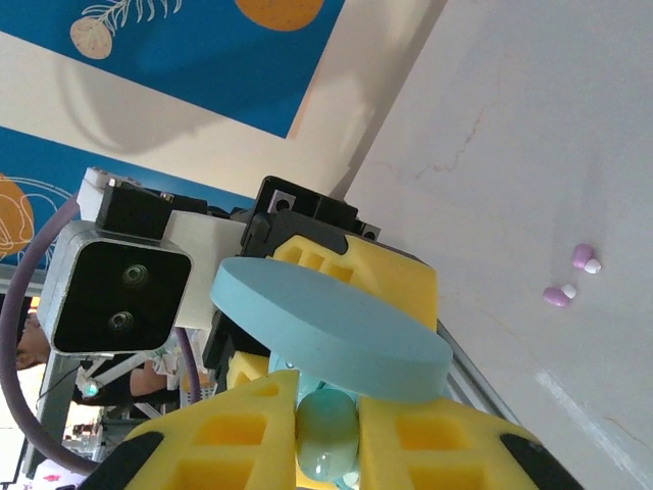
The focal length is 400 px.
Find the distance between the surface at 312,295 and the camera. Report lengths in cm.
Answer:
about 8.8cm
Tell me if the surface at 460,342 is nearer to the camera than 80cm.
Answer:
yes
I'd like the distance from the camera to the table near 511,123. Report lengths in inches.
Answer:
about 17.9in
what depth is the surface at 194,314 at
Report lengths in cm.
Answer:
about 17.7cm
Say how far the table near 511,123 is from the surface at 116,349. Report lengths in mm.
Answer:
about 461mm
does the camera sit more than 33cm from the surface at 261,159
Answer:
yes
